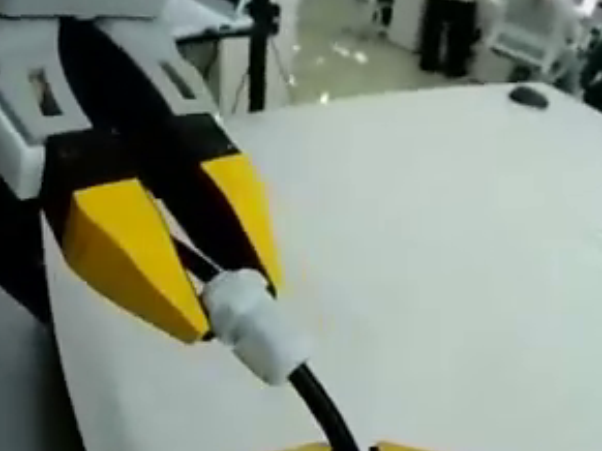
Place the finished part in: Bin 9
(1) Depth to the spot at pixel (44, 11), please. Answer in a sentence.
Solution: The range from the camera to the spot at pixel (44, 11) is 119 mm.
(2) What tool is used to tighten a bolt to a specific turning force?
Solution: A torque wrench
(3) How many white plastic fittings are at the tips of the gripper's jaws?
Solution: Just one
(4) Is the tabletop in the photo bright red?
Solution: No, the tabletop is white.
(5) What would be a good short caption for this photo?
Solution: Robot gripper with a white fitting on a black cable
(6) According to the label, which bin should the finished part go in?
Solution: The finished part should go in bin 9.
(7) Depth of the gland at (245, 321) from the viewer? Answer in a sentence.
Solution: The estimated depth of the gland at (245, 321) from the camera is 108 mm.
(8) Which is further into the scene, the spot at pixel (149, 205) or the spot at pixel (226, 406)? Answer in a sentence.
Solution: Between the spot at pixel (149, 205) and the spot at pixel (226, 406), the more distant from the lens is the spot at pixel (226, 406).
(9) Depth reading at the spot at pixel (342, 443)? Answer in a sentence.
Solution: Measured from the camera, the spot at pixel (342, 443) is 102 mm away.
